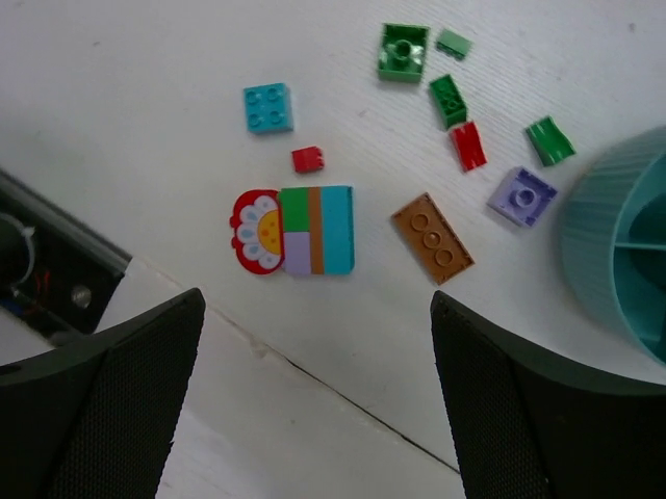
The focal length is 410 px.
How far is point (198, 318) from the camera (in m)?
0.145
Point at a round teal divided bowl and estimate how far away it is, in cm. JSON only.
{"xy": [614, 215], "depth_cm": 20.7}
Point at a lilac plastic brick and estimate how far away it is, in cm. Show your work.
Location: (521, 198)
Opposite edges: (501, 183), (542, 211)
Size in pixels = √((542 − 501)² + (211 − 183)²) = 50 px
Actual size ≈ 3.4 cm
Distance = focal length × actual size / size in pixels = 410 × 3.4 / 50 = 27.9 cm
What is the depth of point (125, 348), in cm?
9.4
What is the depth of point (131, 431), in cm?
9.8
